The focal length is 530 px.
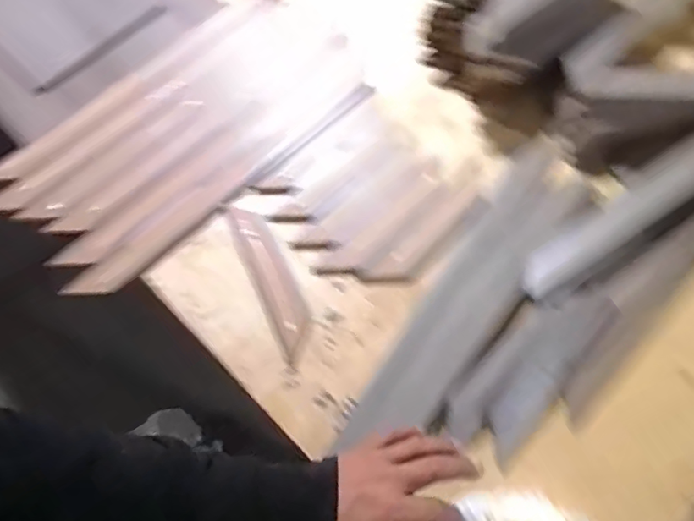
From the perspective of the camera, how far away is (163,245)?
671mm

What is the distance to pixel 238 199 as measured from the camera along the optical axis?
0.696 metres

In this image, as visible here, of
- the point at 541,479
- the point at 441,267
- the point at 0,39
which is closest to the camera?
the point at 541,479

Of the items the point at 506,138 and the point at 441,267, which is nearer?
the point at 441,267

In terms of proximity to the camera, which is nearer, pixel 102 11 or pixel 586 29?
pixel 586 29

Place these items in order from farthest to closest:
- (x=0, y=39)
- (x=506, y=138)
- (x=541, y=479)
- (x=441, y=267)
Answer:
(x=0, y=39)
(x=506, y=138)
(x=441, y=267)
(x=541, y=479)

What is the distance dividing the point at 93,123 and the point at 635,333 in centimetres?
74.4

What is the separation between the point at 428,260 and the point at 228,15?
506mm

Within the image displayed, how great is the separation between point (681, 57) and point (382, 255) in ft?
1.758

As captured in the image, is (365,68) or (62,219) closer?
(62,219)

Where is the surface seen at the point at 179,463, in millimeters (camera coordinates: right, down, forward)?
(-124, 151, 396)

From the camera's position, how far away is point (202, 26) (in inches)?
32.33

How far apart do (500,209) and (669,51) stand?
1.257 feet

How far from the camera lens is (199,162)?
71.1 centimetres

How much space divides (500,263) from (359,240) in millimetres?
170

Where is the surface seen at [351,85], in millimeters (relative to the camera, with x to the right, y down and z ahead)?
(7, -250, 758)

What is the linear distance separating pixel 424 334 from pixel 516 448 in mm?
152

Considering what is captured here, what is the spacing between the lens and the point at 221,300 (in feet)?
2.111

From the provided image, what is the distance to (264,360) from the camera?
0.612 meters

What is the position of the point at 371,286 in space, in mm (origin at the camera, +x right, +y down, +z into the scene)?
(29, 31, 642)

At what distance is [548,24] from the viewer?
66.3 cm

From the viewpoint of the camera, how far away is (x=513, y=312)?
1.931ft

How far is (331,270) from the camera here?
2.135 ft
